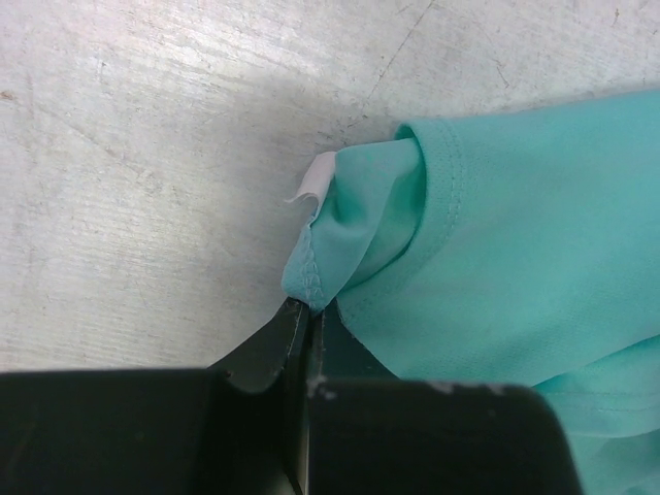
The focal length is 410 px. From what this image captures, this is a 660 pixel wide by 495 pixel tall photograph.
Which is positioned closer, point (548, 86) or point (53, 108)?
point (53, 108)

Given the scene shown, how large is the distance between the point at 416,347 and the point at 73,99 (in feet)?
0.49

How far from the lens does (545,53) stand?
0.15 m

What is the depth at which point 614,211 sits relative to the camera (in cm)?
15.7

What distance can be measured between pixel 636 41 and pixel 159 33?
6.78 inches

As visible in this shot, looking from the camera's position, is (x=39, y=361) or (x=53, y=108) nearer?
(x=53, y=108)

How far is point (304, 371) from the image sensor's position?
81mm

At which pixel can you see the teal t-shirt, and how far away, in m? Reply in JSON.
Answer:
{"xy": [516, 258], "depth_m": 0.156}

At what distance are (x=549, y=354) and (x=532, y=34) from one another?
12.5 centimetres

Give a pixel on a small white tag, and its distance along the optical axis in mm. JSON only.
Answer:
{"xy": [315, 180], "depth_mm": 143}

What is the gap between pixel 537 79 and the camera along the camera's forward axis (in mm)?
151

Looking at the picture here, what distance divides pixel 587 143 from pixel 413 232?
0.242 ft

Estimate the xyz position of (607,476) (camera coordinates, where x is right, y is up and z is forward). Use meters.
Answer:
(0.146, -0.117, 0.209)

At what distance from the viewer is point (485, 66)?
14.6cm

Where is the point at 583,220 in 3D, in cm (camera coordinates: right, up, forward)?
(9.9, 1.2, 15.6)

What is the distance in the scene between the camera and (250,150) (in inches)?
5.66

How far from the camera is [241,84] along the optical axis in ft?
0.45

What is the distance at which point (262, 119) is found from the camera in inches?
5.55
